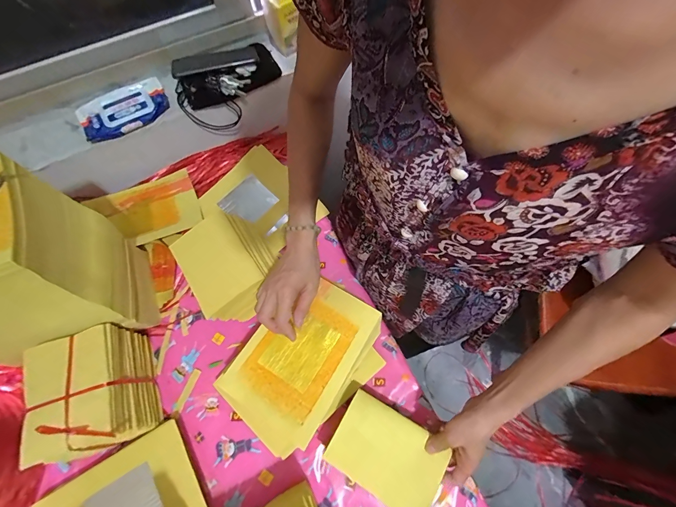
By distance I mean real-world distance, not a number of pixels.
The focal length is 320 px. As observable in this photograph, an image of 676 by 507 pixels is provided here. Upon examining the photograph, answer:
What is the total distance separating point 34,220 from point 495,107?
53.3 cm

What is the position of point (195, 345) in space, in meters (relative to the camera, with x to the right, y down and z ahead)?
(-0.273, 0.175, 0.618)

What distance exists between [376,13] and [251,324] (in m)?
0.543

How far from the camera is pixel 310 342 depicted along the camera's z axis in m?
0.521

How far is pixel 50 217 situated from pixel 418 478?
63.8 centimetres

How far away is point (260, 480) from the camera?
53.3cm

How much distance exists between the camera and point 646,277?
1.041 feet

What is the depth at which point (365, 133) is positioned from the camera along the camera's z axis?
0.274 meters

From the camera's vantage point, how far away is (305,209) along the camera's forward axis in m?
0.460

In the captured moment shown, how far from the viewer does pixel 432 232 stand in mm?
304

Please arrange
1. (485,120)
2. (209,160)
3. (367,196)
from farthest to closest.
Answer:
(209,160) > (367,196) > (485,120)

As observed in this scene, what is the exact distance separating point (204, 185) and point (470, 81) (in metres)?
0.652

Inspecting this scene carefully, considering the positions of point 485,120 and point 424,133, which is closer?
point 485,120

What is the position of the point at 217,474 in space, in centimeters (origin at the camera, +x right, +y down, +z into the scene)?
(-19.9, 36.7, 53.7)

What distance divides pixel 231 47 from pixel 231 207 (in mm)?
326

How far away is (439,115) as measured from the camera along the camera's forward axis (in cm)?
22.9

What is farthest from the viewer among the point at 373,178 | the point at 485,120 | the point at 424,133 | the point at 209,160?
the point at 209,160

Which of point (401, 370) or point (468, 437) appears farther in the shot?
point (401, 370)

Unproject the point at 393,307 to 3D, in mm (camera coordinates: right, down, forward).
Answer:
(98, 95, 567)

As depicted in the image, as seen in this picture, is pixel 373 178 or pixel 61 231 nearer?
pixel 373 178

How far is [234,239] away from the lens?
59.8cm

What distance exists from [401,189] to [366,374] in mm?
388

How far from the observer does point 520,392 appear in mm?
407
